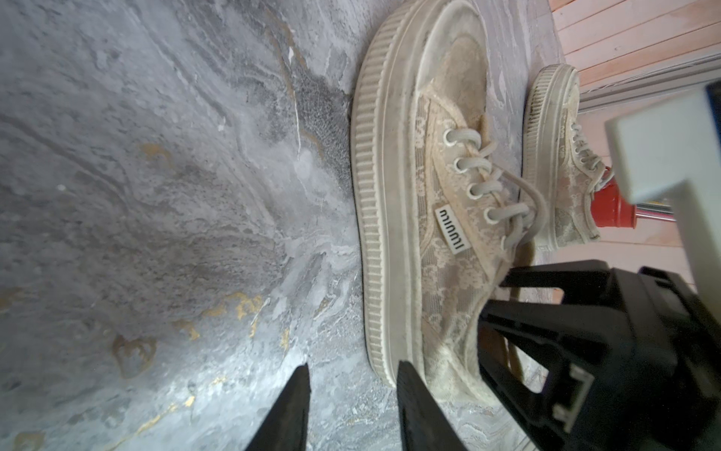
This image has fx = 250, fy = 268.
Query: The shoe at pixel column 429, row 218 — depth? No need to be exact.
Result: Around 5 inches.
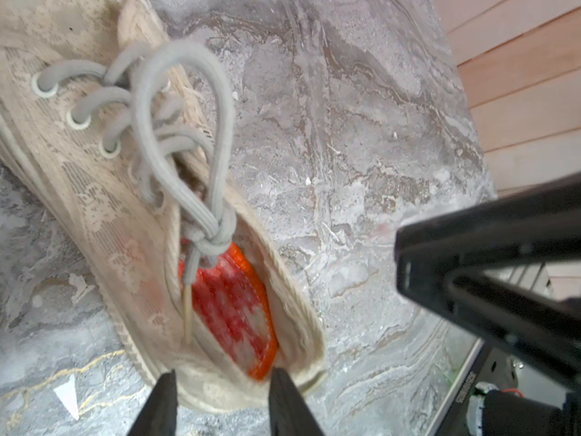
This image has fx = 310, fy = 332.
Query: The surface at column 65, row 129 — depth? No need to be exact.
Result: Around 4 inches.
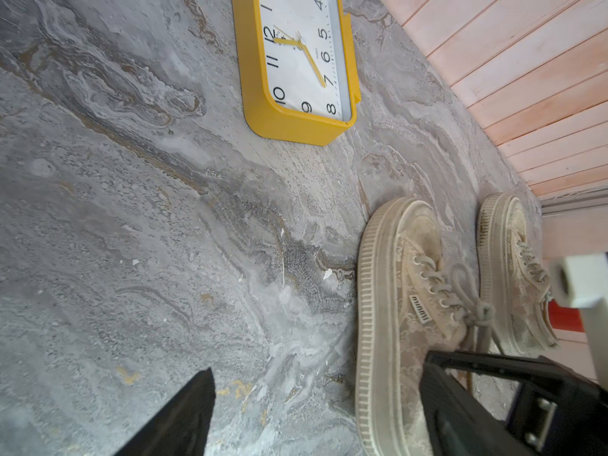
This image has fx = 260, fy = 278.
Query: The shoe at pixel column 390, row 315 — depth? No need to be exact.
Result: Around 8 inches.
